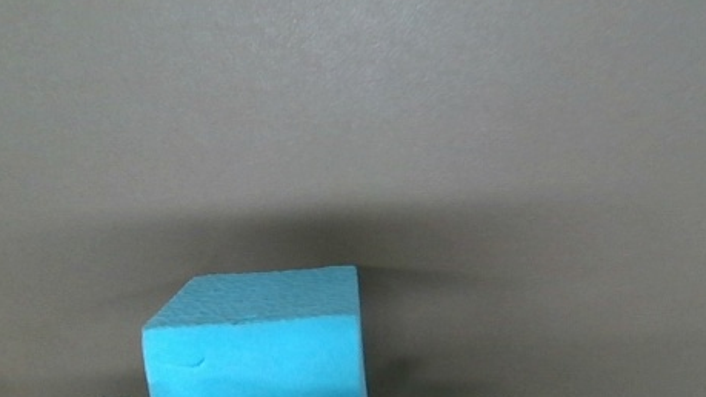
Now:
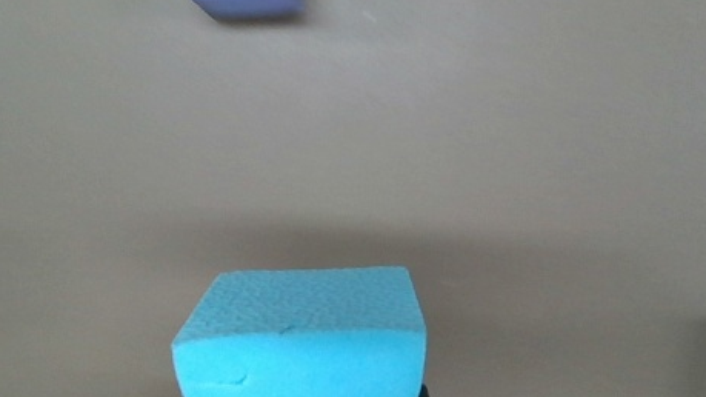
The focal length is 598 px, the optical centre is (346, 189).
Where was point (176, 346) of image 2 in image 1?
moved
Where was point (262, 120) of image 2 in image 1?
out of view
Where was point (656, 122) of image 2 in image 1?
out of view
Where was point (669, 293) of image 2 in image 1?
out of view
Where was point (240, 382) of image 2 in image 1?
moved
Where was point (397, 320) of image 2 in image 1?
moved
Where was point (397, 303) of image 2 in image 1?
moved
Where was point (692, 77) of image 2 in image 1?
out of view
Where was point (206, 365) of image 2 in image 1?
moved
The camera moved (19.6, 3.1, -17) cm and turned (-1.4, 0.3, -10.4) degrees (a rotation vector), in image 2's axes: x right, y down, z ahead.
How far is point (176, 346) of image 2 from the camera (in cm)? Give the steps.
Match in image 1: it moved, so can't triangulate
Estimated depth ≈ 13.1 cm
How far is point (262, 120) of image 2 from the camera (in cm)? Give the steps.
Match in image 1: out of view, so can't triangulate
Estimated depth ≈ 38.0 cm
